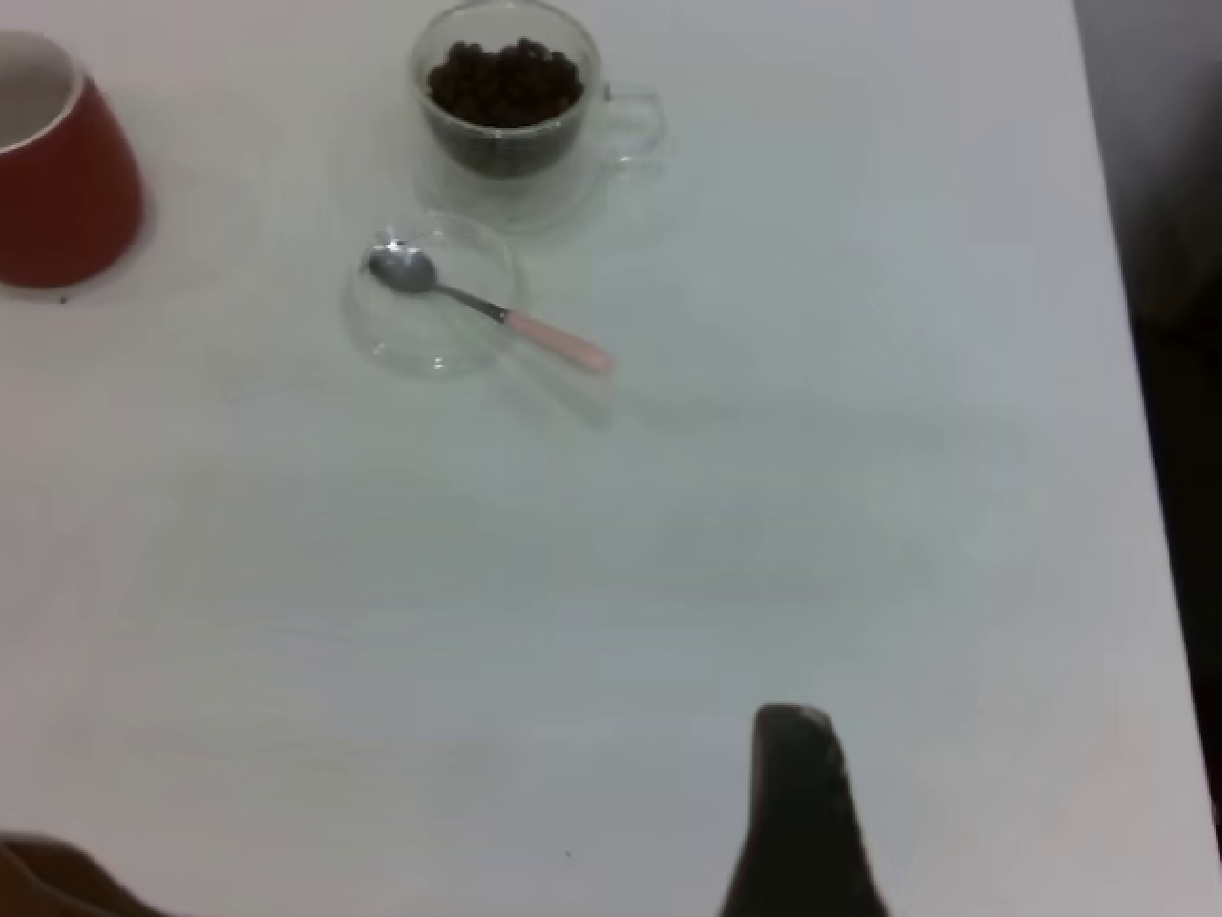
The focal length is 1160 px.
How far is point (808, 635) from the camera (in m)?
0.481
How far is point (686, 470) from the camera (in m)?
0.514
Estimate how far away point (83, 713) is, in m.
0.452
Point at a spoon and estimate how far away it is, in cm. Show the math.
Location: (401, 266)
Edges: (370, 254), (611, 361)
Apparent span = sqrt((611 - 370)**2 + (361 - 254)**2) = 264 px
Actual span ~ 12.9 cm
Depth = focal length * actual span / apparent span = 1160 * 12.9 / 264 = 56.7 cm
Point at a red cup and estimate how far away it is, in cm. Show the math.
Location: (69, 176)
Edges: (71, 56), (71, 281)
Apparent span = 281 - 56 = 225 px
Actual span ~ 10.1 cm
Depth = focal length * actual span / apparent span = 1160 * 10.1 / 225 = 52.1 cm
